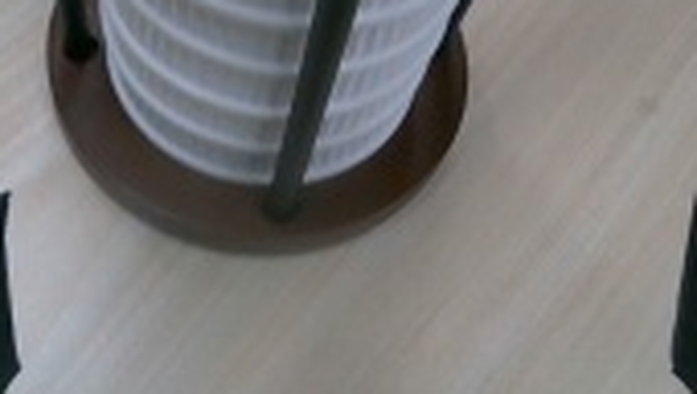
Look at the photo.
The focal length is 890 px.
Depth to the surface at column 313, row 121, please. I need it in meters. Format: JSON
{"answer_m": 0.168}

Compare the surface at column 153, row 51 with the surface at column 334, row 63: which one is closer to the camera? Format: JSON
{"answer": "surface at column 334, row 63"}

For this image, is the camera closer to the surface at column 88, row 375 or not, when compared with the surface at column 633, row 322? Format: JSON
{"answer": true}

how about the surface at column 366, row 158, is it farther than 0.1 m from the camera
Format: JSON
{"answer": true}

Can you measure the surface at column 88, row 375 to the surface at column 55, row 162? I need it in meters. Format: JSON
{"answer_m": 0.054}

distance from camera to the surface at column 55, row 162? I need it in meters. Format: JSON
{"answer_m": 0.213}

